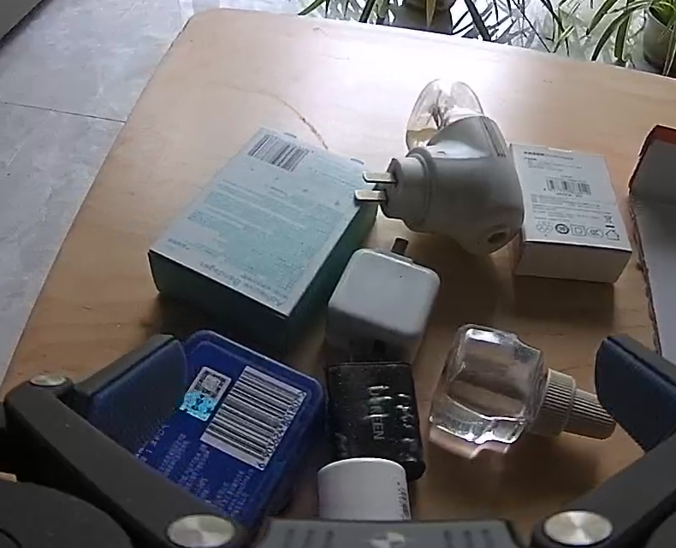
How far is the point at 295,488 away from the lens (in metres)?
0.228

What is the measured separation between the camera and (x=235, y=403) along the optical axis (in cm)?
22.3

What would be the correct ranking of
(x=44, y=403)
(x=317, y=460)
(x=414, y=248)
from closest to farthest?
(x=44, y=403)
(x=317, y=460)
(x=414, y=248)

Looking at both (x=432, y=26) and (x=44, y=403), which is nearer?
(x=44, y=403)

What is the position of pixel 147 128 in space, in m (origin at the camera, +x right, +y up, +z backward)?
(-0.115, 0.084, -0.362)

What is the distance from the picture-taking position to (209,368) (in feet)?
0.762

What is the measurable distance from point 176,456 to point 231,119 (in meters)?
0.225

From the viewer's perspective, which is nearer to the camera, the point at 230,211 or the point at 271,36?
the point at 230,211

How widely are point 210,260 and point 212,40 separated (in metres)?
0.230

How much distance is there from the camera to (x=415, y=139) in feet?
1.156

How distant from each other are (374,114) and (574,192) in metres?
0.136

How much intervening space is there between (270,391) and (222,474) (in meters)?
0.036

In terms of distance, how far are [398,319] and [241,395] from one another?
0.235 feet

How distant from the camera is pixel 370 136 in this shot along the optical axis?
371mm

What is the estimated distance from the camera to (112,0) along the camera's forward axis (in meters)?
1.162

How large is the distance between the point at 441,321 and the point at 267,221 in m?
0.091

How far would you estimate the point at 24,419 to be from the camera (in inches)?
3.35

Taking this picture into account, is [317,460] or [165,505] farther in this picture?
[317,460]

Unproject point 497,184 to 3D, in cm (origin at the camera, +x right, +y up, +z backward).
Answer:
(7.3, 4.1, -28.4)

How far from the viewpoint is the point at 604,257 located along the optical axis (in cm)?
29.5

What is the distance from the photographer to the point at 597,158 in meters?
0.334

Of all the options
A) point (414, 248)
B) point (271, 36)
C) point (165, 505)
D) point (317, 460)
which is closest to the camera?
point (165, 505)

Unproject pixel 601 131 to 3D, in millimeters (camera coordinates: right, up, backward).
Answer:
(175, 93, -392)
